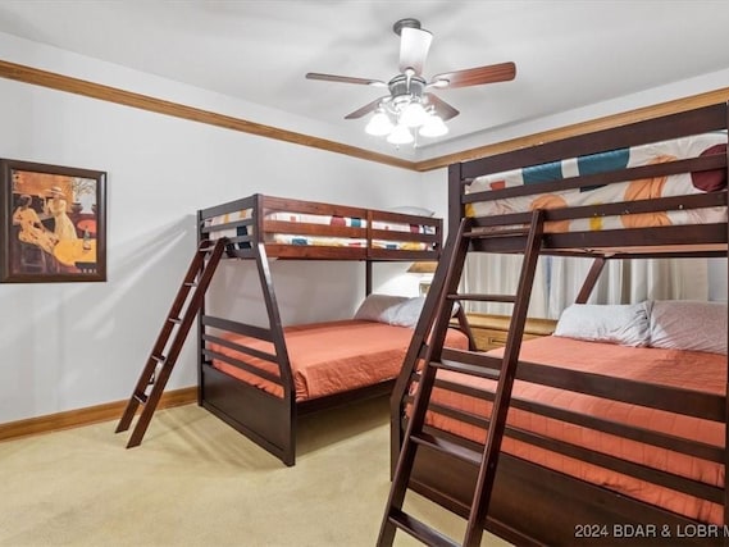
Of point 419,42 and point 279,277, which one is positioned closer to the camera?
point 419,42

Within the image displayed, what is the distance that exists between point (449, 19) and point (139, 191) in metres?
2.60

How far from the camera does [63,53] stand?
2.91 meters

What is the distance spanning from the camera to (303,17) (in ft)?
8.47

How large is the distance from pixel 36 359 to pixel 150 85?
2.25m

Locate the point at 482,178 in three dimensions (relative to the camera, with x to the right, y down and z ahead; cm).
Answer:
(56, -45, 200)

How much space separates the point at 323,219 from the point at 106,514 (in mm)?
2216

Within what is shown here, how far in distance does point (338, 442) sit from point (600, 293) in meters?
2.76

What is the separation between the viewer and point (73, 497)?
2099 millimetres

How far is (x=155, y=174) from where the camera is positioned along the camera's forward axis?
3.36m

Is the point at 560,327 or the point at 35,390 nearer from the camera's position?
the point at 35,390

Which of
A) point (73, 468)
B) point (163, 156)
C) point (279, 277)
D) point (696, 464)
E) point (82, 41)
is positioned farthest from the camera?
point (279, 277)

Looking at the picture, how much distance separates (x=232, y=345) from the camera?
3007 mm

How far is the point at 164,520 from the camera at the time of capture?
6.36 ft

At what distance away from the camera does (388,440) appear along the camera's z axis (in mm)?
2925

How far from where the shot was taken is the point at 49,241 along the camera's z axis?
287 centimetres

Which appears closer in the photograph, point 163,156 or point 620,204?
point 620,204

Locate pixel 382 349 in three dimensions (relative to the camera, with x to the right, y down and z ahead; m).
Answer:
(0.13, 0.57, 3.14)

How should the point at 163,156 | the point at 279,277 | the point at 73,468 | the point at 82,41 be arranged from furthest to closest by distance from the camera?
the point at 279,277 → the point at 163,156 → the point at 82,41 → the point at 73,468

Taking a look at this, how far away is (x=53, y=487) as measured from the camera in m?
2.19

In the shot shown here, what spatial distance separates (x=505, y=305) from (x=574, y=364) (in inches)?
87.7

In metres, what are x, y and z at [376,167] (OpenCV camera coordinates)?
(0.14, -1.31, 5.13)

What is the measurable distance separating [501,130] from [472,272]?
163 cm
